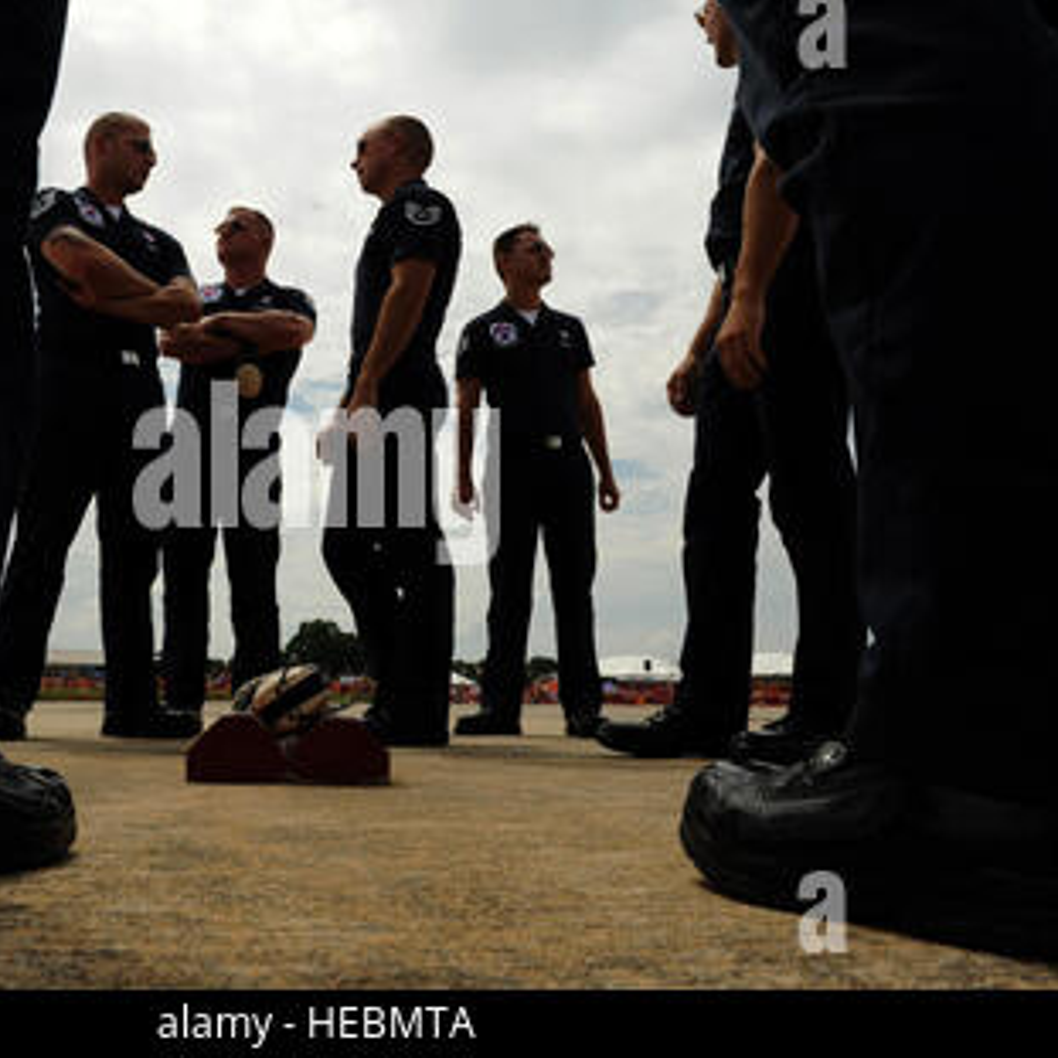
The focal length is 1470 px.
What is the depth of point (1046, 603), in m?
1.611
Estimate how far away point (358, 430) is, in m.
4.365
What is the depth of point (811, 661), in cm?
314.4
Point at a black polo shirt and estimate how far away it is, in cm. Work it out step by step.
Pixel: (372, 284)
Opposite edges: (399, 406), (416, 182)
Apparent size = √((416 − 399)² + (406 − 182)²) = 225 px
Actual size ≈ 68.3 cm
Distance from the camera = focal length × actual size ÷ apparent size = 1470 × 68.3 ÷ 225 = 446.2 cm
